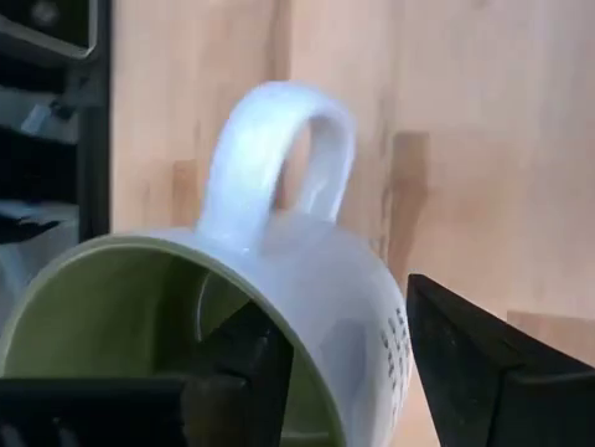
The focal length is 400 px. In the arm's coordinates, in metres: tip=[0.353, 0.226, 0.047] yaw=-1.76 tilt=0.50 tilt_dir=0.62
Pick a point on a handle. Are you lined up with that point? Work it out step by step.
Handle: at (278, 148)
Going straight down, the gripper lands at: (355, 292)
Offset right in the image ~ -0.011 m
Offset up in the image ~ 0.036 m
Image right, in the arm's axes = (cos(yaw), sin(yaw)) = (cos(-1.76), sin(-1.76)) = (-0.188, -0.982)
Image up, in the arm's axes = (-sin(yaw), cos(yaw)) = (0.982, -0.188)
Move = offset right * image right + offset up * image up = -0.011 * (-0.188, -0.982) + 0.036 * (0.982, -0.188) = (0.037, 0.004) m
Target = tip + move = (0.353, 0.226) + (0.037, 0.004) = (0.390, 0.230) m
Distance to move = sqrt(0.037**2 + 0.004**2) = 0.037 m
Lined up (within 0.02 m)? 0.037 >= 0.02, so no
